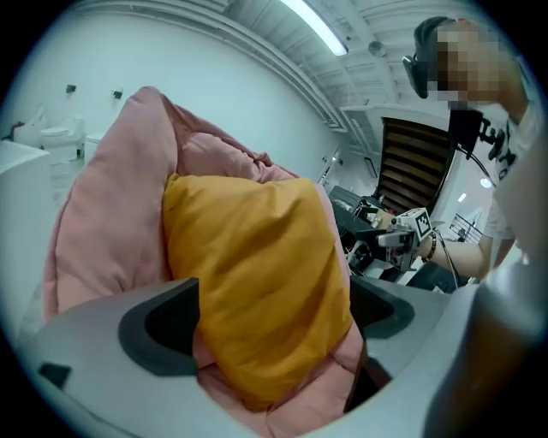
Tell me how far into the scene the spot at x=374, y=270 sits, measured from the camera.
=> Along the camera's viewing axis, the spot at x=374, y=270 is 147.7 cm out.
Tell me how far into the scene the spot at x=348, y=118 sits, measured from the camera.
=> Along the camera's viewing axis, the spot at x=348, y=118 is 201.5 cm out.
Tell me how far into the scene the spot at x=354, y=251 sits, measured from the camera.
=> Along the camera's viewing axis, the spot at x=354, y=251 is 127.3 cm out.
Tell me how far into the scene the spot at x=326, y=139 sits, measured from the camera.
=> Along the camera's viewing axis, the spot at x=326, y=139 is 279.5 cm out.
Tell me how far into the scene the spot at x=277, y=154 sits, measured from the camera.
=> Along the camera's viewing axis, the spot at x=277, y=154 is 249.5 cm out.
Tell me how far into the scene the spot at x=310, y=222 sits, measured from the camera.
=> Along the camera's viewing axis, the spot at x=310, y=222 is 24.5 cm out.
